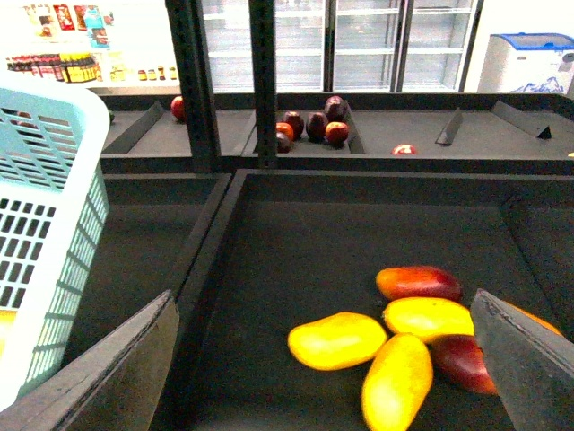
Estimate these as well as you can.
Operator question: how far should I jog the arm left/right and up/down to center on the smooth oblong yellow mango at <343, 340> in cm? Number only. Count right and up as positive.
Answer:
[6.5, -30.1]
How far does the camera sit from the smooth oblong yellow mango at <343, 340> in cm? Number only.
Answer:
46.6
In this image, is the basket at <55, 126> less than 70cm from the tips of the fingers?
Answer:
yes
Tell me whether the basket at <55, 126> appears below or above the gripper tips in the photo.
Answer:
above
